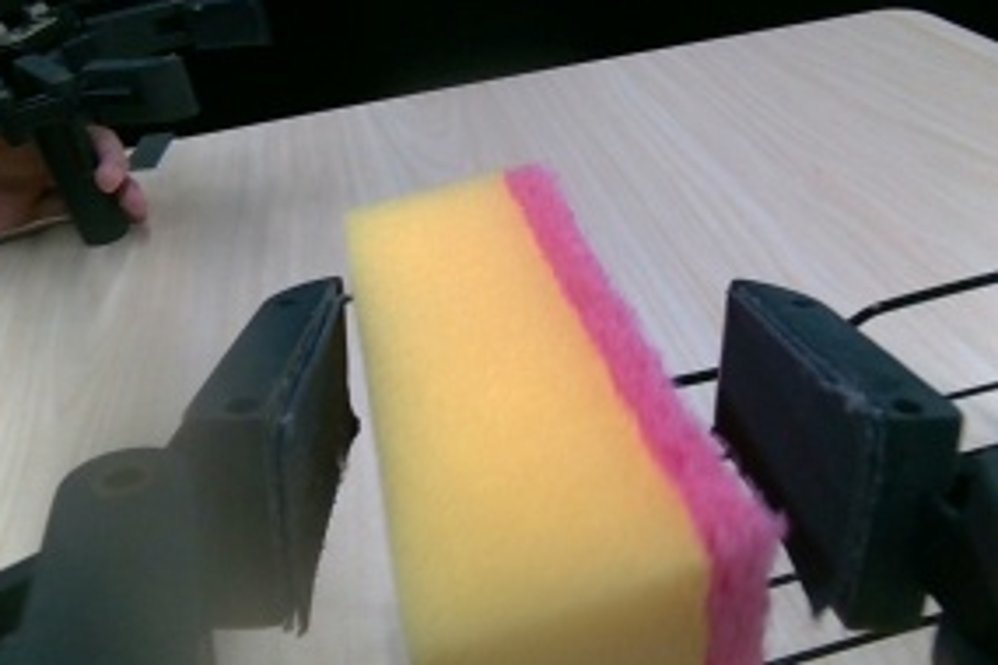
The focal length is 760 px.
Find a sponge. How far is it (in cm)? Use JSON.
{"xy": [586, 537], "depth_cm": 6.2}
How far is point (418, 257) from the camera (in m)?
0.093
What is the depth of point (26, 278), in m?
0.370
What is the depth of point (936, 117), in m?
0.391
